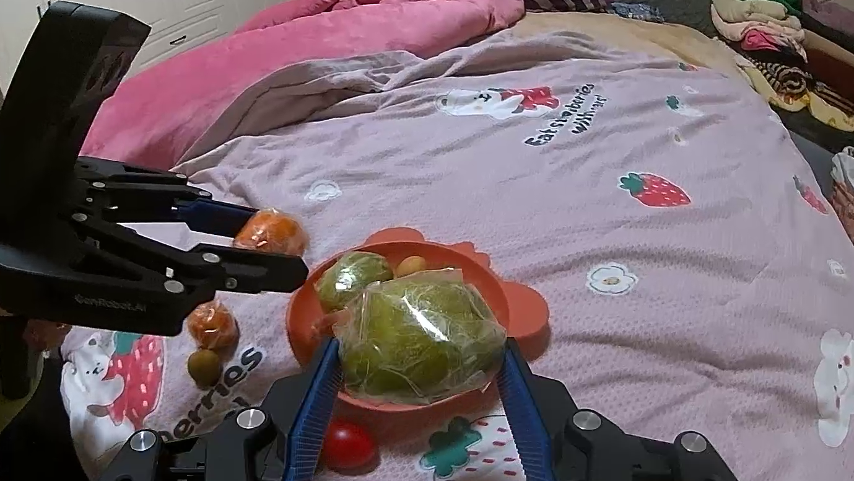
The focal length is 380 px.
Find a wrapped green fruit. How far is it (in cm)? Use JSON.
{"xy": [423, 340], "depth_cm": 9.7}
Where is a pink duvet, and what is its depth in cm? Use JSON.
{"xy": [324, 30], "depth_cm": 58.2}
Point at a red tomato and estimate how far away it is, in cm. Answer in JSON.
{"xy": [350, 447], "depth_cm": 18.2}
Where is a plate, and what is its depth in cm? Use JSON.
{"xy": [525, 315], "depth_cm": 21.3}
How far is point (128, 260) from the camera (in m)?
0.111
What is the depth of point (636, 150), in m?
0.369
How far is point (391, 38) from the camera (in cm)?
62.8
